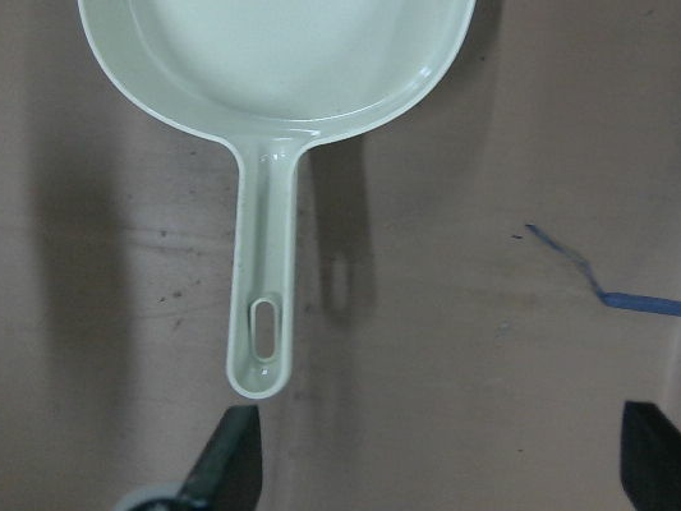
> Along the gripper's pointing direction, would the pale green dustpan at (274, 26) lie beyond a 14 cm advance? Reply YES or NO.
YES
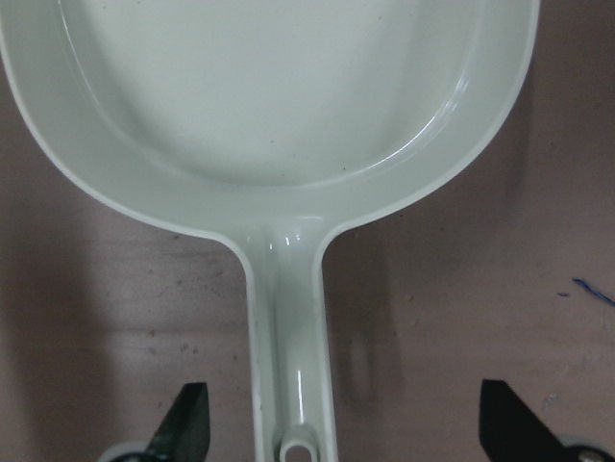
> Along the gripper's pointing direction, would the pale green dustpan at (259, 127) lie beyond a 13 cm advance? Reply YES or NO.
NO
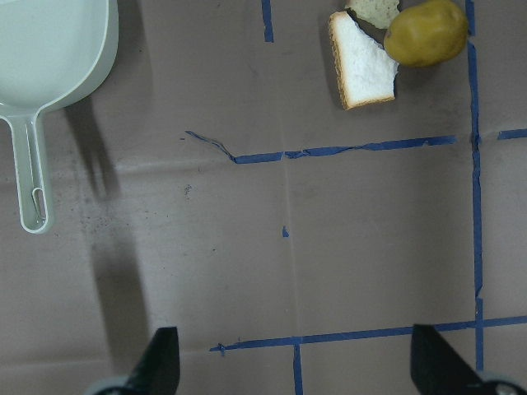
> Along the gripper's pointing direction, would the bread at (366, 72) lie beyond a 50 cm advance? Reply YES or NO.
NO
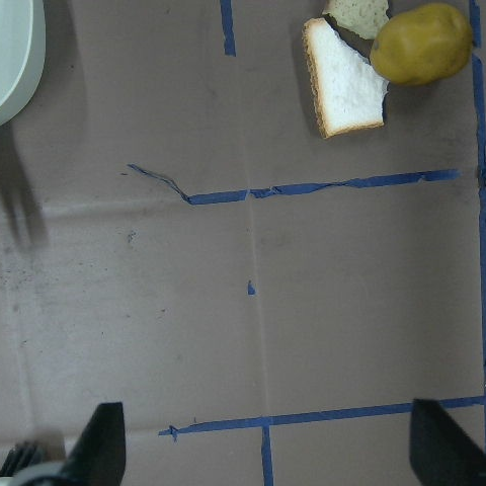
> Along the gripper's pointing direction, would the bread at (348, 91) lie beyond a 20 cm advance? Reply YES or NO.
YES
